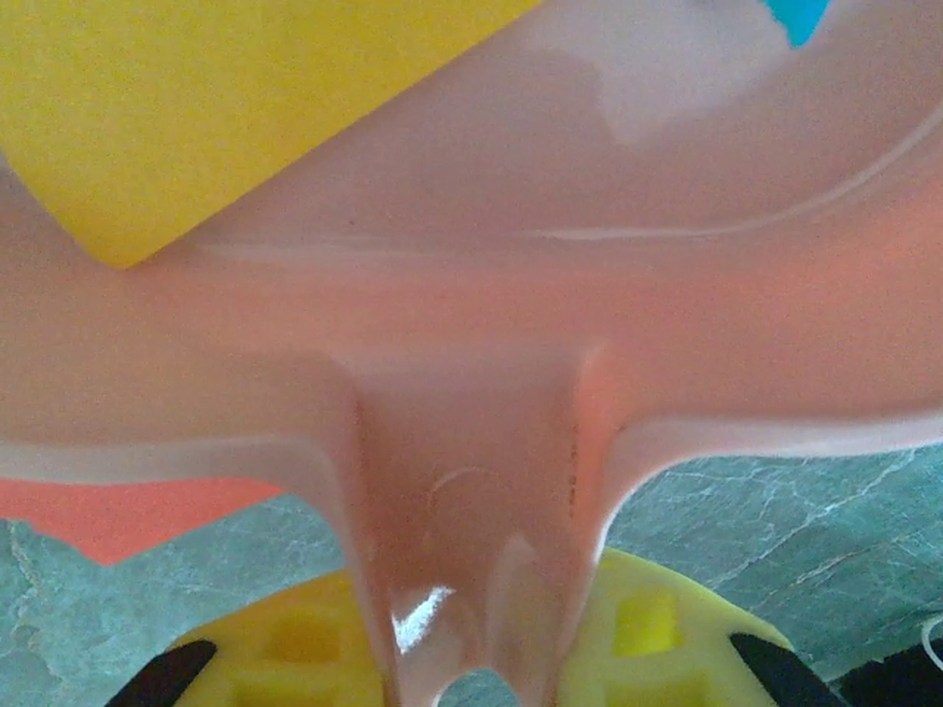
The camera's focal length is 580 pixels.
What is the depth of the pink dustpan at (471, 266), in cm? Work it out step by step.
Real span ≈ 7.8 cm
Endpoints: (471, 52), (471, 665)
Apparent span = 665 - 52 = 613 px
Distance from the camera = focal length * real span / apparent span = 580 * 7.8 / 613 = 7.4 cm
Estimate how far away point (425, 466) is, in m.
0.064
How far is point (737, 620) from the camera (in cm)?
6.3
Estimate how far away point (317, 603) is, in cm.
6.8
